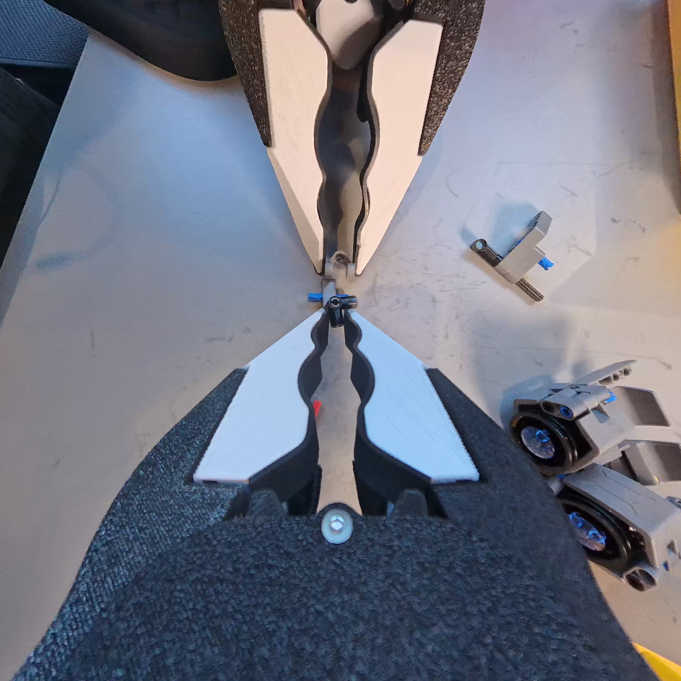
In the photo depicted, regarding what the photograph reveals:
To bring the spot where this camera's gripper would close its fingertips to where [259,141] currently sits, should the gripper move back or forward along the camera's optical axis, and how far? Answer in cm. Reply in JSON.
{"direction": "forward", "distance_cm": 3.2}

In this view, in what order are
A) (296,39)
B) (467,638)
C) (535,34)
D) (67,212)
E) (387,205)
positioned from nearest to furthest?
(467,638) < (296,39) < (387,205) < (67,212) < (535,34)

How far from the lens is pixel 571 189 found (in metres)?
0.192

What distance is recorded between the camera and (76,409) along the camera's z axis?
0.515ft

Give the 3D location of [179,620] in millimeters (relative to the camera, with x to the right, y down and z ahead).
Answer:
(-23, 40, 41)

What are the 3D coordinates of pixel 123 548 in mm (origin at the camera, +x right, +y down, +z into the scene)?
(-39, 38, 52)

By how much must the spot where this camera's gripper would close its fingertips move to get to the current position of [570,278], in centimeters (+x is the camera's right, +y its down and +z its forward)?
(14.8, -2.5, 3.1)

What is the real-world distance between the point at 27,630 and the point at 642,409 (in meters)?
0.334

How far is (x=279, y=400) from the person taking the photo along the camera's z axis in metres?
0.083

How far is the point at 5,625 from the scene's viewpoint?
0.141 meters

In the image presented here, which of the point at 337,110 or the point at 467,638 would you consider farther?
the point at 337,110

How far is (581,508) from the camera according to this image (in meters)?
0.131

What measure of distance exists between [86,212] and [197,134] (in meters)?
0.083

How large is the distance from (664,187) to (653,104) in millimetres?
65

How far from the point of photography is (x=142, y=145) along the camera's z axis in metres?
0.179

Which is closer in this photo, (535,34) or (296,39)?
(296,39)

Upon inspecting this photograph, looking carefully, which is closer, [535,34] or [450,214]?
[450,214]

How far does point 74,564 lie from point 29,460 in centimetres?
5.9

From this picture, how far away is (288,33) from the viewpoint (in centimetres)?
10.5

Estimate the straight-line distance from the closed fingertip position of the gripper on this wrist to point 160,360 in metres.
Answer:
0.107

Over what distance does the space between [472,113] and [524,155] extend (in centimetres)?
4.5

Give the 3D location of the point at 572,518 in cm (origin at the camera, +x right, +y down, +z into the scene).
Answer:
(11.1, 8.5, 13.7)

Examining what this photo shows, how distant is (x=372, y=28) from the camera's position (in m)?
0.119

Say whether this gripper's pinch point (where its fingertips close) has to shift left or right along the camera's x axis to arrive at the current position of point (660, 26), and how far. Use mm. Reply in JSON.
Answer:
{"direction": "right", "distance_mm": 239}

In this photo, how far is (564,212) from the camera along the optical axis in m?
0.190

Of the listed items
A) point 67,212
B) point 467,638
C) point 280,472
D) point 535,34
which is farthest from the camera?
point 535,34

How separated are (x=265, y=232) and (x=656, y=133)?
28.2cm
